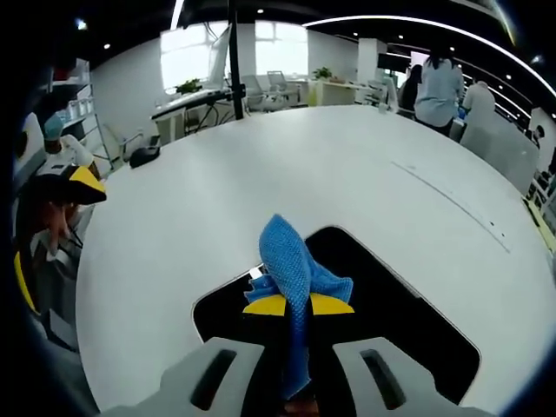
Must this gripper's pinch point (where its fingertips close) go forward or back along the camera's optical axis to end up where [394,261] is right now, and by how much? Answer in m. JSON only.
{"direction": "forward", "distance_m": 0.023}

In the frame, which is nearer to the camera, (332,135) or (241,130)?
(332,135)

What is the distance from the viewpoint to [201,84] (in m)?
1.86

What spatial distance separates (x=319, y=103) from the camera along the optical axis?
3218 mm

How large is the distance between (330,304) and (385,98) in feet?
14.01

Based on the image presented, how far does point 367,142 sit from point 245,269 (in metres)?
0.36

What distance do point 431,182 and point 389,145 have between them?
0.500 ft

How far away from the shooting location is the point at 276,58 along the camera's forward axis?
11.326 ft

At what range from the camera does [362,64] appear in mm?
4088

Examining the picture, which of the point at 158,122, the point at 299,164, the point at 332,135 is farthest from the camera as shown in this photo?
the point at 158,122

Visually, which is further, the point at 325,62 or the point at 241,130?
the point at 325,62

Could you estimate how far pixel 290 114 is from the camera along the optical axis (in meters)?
0.55

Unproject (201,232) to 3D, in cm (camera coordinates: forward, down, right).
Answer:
(18.4, 2.2, -9.6)

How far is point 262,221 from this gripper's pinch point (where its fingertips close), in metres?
0.09

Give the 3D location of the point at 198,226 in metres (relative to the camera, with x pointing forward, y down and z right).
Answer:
(0.191, 0.016, -0.103)

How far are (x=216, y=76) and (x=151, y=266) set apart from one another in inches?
26.63

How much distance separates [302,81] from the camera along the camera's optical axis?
131.61 inches

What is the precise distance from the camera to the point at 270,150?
1.073 ft

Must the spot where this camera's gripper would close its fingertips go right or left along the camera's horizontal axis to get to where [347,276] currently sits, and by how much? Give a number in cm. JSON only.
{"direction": "right", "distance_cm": 3.7}

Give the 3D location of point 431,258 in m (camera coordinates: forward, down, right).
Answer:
(0.147, 0.049, 0.152)

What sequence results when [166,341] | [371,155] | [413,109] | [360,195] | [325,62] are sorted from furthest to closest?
[325,62] > [413,109] > [371,155] > [360,195] > [166,341]

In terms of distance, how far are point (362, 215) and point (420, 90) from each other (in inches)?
73.55

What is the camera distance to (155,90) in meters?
2.50

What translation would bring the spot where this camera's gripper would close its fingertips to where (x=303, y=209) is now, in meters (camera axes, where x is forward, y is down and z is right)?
(0.079, -0.058, 0.006)

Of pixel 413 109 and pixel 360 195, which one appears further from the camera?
pixel 413 109

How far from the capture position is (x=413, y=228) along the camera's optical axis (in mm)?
179

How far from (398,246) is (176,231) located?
24.5 centimetres
